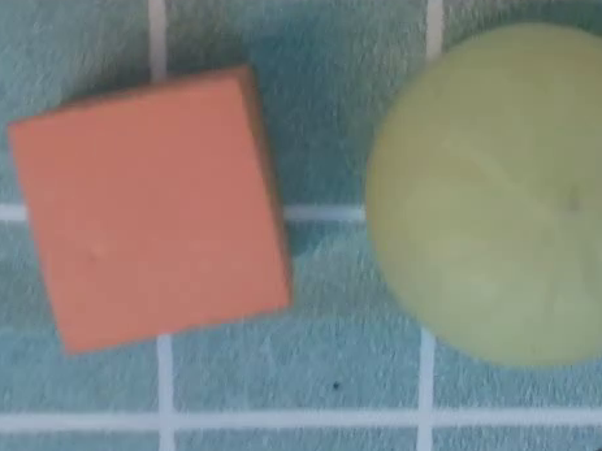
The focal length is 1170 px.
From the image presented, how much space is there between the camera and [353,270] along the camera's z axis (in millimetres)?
211

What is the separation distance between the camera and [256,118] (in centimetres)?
18.8

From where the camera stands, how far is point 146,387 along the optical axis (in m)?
0.215

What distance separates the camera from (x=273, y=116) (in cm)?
20.5

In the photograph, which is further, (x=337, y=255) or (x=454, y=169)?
(x=337, y=255)

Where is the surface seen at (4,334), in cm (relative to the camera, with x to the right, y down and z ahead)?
(-5.3, 2.0, 21.2)

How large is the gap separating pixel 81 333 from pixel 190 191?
0.090 ft

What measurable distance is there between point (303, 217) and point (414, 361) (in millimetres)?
34

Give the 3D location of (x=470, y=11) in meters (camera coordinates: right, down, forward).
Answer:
(0.029, -0.037, 0.203)

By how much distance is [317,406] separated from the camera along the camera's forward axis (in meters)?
0.216

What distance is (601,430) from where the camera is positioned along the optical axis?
0.712 feet

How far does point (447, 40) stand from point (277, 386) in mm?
69

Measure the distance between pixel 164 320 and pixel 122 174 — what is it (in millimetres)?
23

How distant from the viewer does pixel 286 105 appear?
0.205m

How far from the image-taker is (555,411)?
0.216 metres

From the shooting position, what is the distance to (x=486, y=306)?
0.176 meters

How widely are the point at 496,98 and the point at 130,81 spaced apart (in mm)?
65

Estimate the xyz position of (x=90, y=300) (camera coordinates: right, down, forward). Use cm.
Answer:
(-3.1, 1.1, 17.6)

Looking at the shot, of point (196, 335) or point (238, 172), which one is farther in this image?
point (196, 335)

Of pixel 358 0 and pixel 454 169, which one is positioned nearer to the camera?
pixel 454 169

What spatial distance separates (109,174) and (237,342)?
5.2 cm
